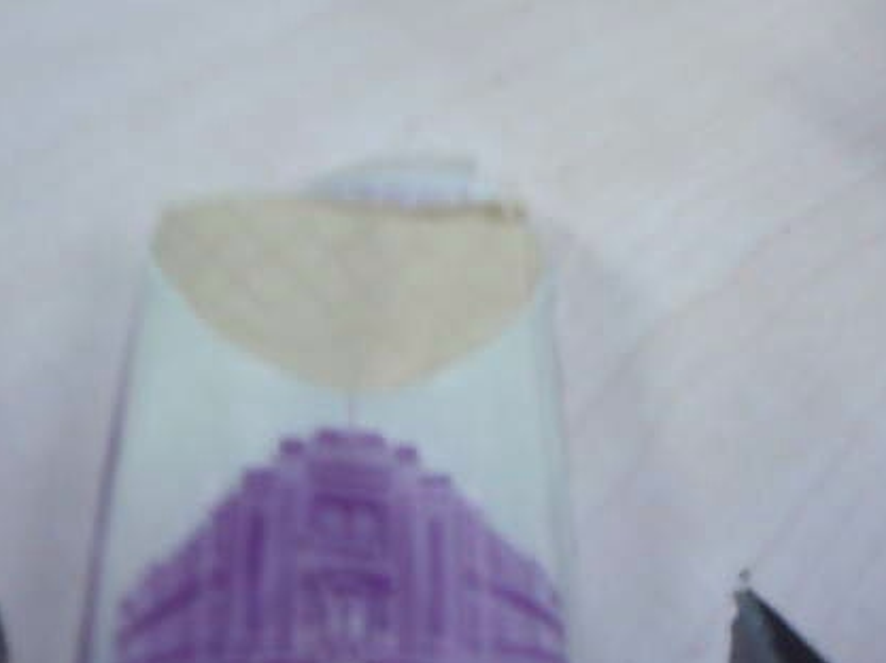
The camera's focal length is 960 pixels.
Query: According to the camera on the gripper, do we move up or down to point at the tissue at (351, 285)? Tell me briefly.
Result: The answer is up.
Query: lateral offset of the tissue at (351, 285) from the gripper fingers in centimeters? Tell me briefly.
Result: 0.3 centimeters left to line up with the tissue at (351, 285).
